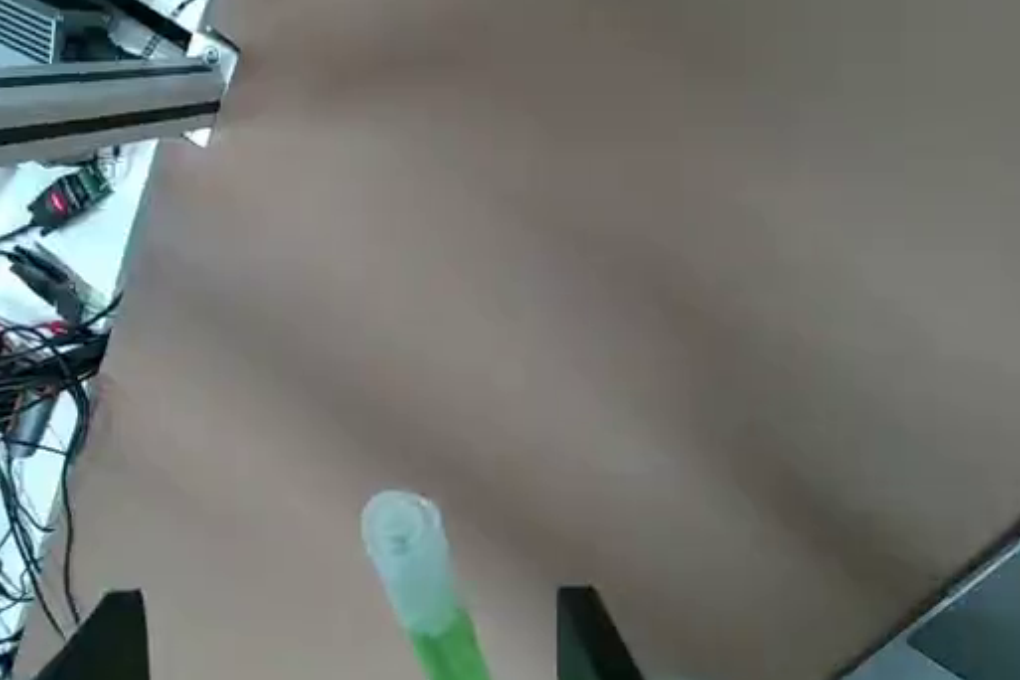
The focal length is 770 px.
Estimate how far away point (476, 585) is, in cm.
61.8
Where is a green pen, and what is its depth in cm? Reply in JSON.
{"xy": [404, 535], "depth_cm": 20.2}
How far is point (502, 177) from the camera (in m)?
0.499
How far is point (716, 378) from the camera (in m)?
0.484
